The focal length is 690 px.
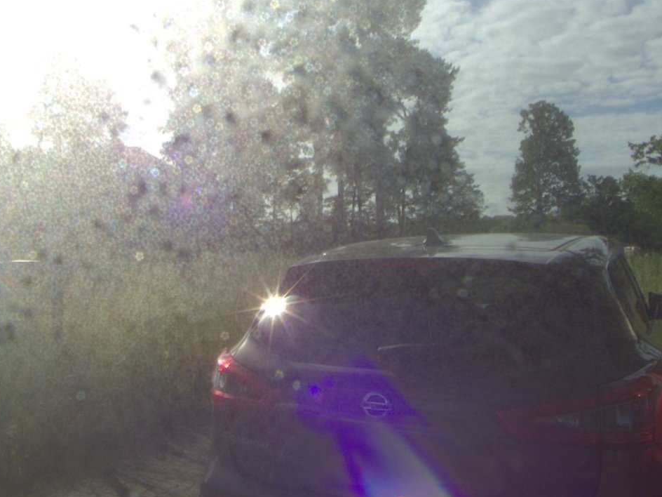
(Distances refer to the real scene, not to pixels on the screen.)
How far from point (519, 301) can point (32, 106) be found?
70683 mm

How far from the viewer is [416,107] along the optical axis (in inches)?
1999

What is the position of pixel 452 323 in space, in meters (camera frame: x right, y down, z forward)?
(0.49, 0.30, 2.95)

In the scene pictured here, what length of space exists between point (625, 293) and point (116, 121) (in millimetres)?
63651

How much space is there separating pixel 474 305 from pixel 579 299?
33 cm

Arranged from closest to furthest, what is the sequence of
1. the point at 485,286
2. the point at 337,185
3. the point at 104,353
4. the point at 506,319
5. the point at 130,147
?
1. the point at 485,286
2. the point at 506,319
3. the point at 104,353
4. the point at 337,185
5. the point at 130,147

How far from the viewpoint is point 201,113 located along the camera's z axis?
158ft

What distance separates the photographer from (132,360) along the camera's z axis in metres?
6.09

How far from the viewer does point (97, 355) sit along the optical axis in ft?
19.3

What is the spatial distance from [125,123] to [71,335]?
5955 cm

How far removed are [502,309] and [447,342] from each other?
49.8 inches

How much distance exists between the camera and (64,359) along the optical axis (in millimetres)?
5610

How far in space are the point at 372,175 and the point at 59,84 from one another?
166 feet

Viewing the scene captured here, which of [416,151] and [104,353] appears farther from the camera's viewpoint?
[416,151]

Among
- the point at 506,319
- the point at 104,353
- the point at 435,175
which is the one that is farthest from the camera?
the point at 435,175

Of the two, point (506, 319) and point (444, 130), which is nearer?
point (506, 319)

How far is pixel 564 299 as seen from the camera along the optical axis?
247 centimetres

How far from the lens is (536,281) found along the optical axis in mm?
2511

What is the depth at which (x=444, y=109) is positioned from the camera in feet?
160

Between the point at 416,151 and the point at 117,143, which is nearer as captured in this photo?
the point at 416,151

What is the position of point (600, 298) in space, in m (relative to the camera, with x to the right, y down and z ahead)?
(0.92, 0.17, 2.53)

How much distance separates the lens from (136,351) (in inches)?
240

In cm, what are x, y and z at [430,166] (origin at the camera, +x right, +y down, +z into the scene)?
(646, -523, 4732)
